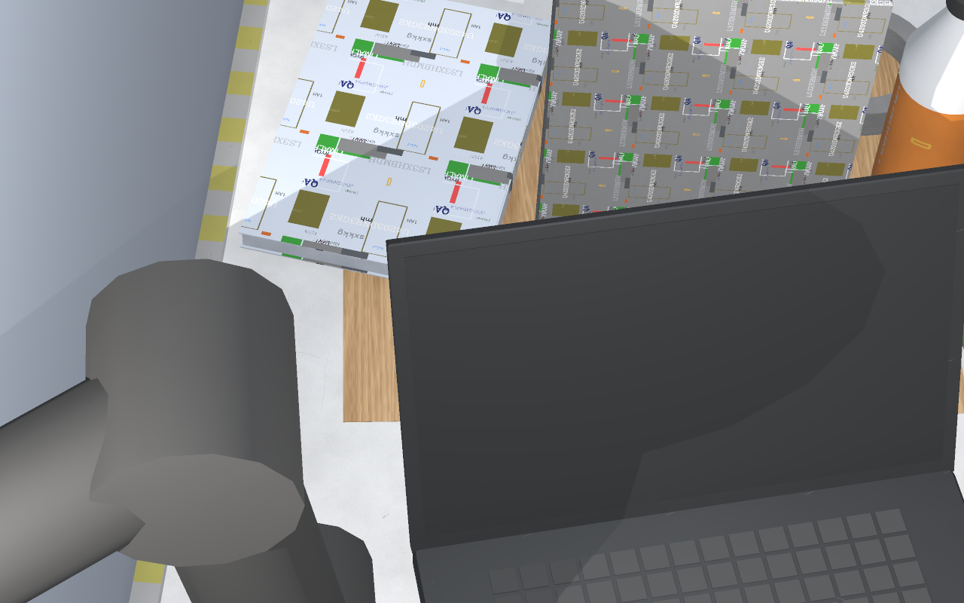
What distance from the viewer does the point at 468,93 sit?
1610 millimetres

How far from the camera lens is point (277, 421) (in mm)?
963

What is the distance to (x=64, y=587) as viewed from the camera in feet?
6.65

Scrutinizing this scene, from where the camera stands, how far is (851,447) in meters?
1.42

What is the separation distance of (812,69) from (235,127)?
59.50 inches

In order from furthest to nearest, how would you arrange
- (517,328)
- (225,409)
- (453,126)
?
(453,126)
(517,328)
(225,409)

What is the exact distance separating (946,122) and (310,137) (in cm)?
43.5

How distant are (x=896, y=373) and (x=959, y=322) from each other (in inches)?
1.94

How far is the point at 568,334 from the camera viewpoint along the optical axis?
133.9 centimetres

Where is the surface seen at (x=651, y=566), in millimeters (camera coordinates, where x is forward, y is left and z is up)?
(1393, -104, -163)

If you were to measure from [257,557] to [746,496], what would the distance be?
1.547 ft

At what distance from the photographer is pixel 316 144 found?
157.8 centimetres

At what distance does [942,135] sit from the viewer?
1.49 metres

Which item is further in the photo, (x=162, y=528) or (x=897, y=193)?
(x=897, y=193)

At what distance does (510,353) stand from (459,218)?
0.738 feet

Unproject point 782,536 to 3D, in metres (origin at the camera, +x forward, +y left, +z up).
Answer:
(1.409, -0.187, -0.146)

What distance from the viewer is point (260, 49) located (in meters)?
1.65

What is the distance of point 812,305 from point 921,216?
8.3 cm

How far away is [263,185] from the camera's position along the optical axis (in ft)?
5.10

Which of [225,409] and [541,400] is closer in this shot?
[225,409]

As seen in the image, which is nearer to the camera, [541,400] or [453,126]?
[541,400]

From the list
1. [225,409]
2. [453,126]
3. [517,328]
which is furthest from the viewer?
[453,126]

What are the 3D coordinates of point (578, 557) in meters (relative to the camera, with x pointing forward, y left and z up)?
(1.397, -0.059, -0.158)
